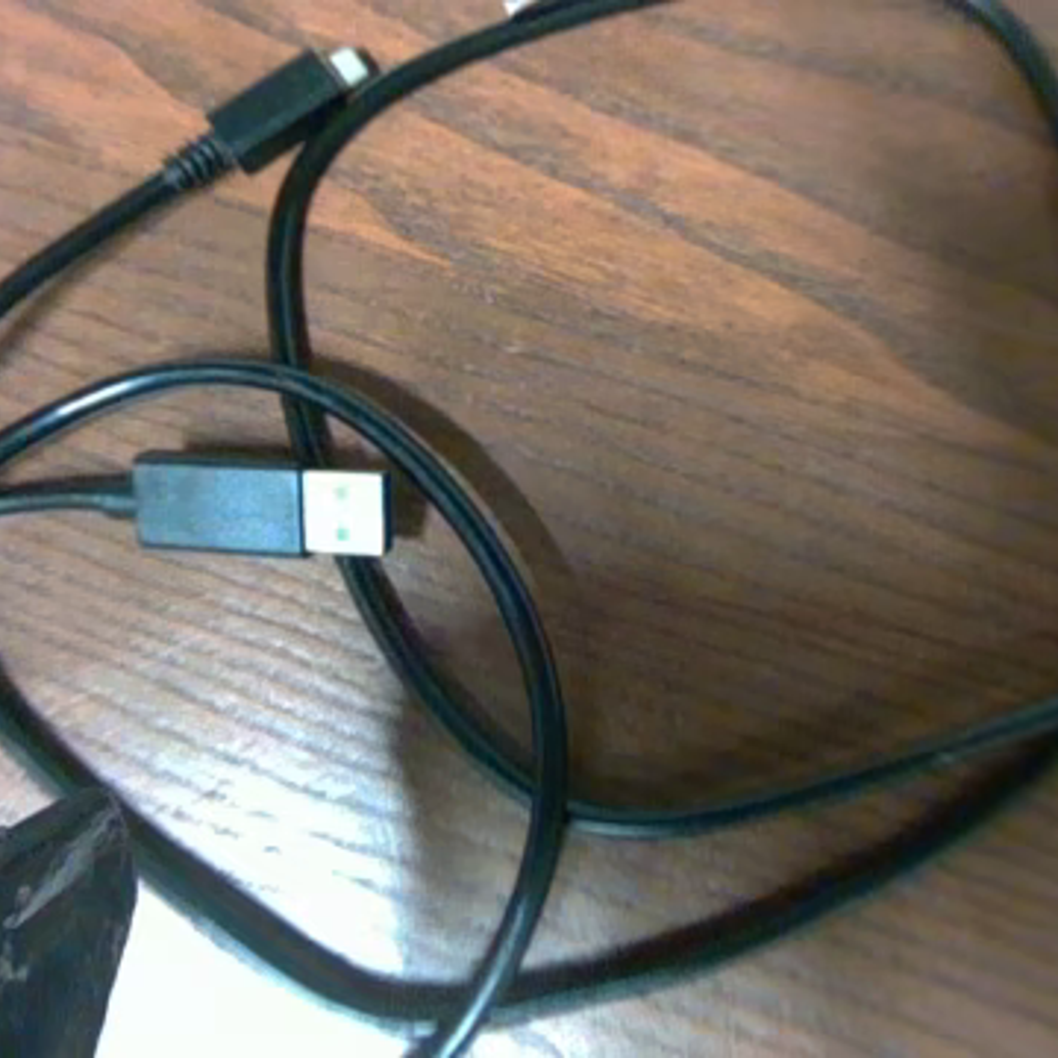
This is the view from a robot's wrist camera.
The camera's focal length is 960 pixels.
Tell me how wide the USB plug seen at [254, 506] is. Report lengths in millimetres.
I'd estimate 13 millimeters.
Measure the smaller plug seen at [268, 113] to the USB plug seen at [254, 506], straight line. Report lengths in millimetres.
approx 65 millimeters
Quick question, how long is the USB plug seen at [254, 506]? Report lengths in millimetres.
Best guess, 39 millimeters.
